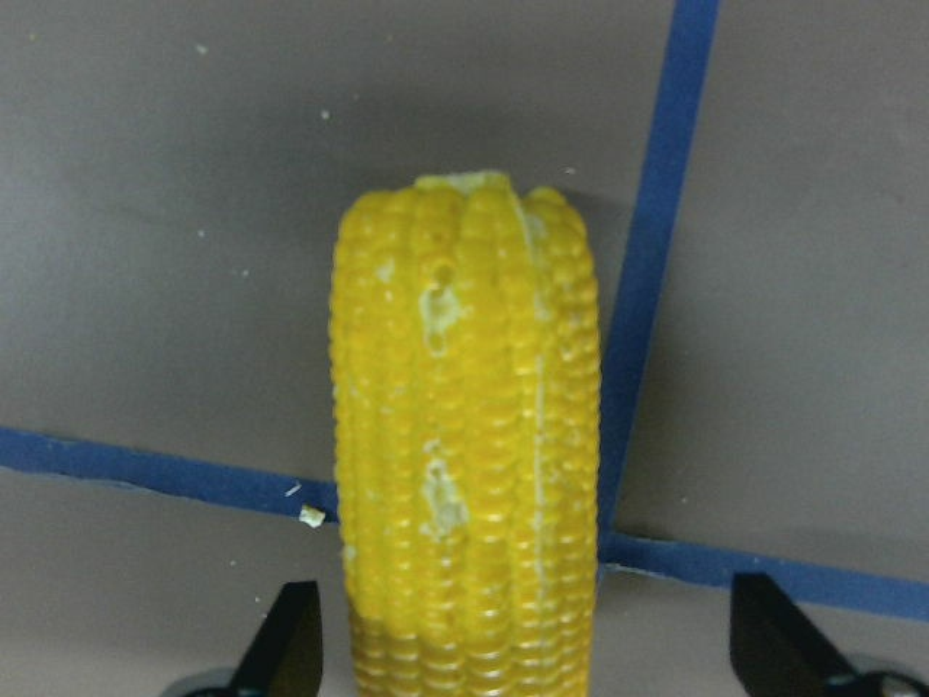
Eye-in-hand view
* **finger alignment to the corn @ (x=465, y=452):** Left 1 centimeter, up 5 centimeters.
